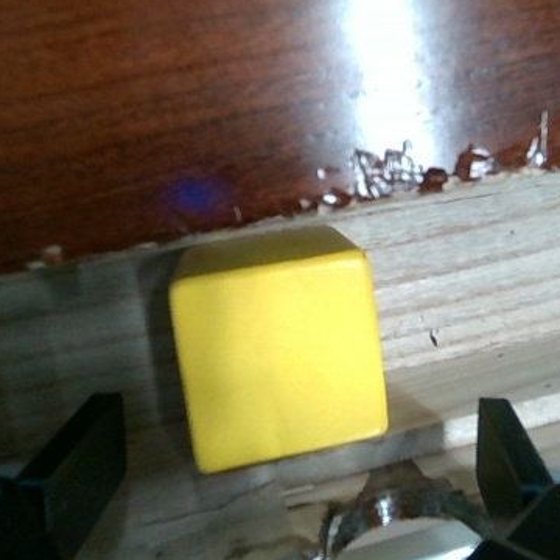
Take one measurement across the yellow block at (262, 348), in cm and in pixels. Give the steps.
True size ≈ 4.8 cm
Edges: (180, 362), (376, 330)
Size in the image = sqrt((376 - 180)^2 + (362 - 330)^2) = 199 px
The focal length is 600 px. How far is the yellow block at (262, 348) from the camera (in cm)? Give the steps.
Depth = focal length * true size / size in the image = 600 * 4.8 / 199 = 14.5 cm
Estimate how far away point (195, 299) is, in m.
0.140
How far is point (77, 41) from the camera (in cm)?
9.8
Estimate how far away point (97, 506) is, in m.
0.132
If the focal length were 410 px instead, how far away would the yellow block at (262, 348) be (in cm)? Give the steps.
Depth = focal length * true size / size in the image = 410 * 4.8 / 199 = 9.9 cm
